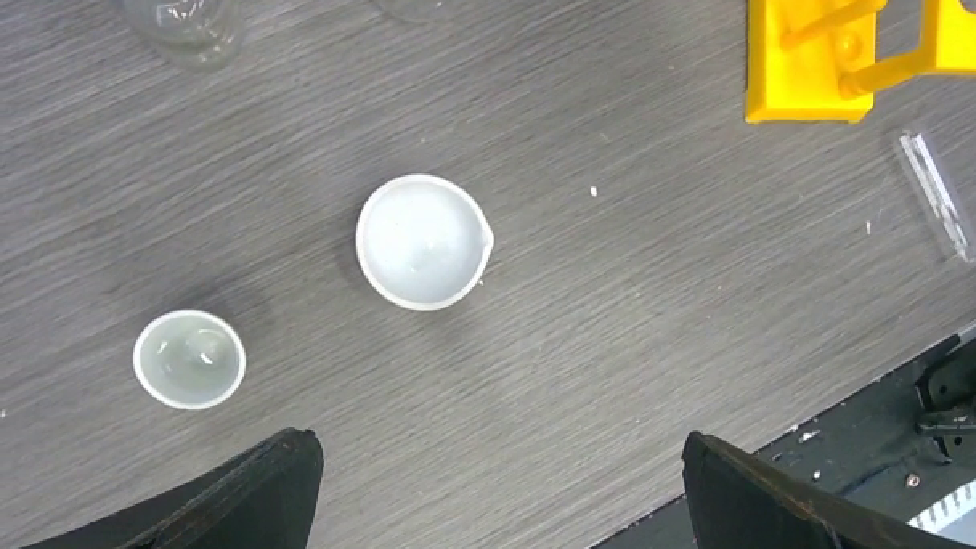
Operator: Along the approach direction, how far is the small white cup located at column 190, row 355 past the fingertips, in millimeters?
Robot: 113
Operator: Can you see if the small white cup located at column 190, row 355 is left of the fingertips? Yes or no?
Robot: Yes.
